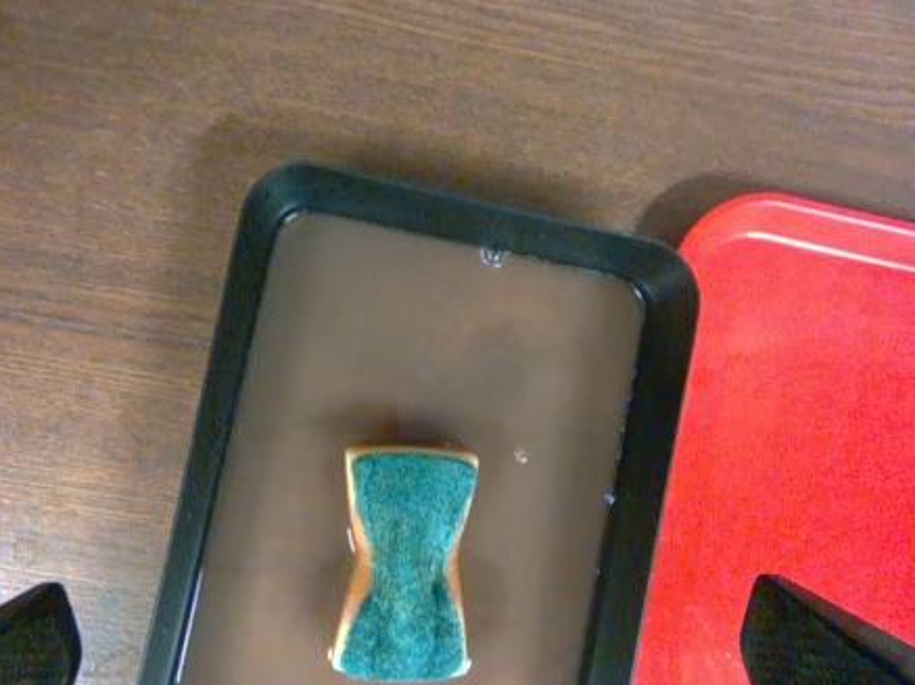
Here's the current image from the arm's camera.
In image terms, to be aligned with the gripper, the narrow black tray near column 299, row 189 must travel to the right.
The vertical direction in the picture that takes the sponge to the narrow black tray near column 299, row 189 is up.
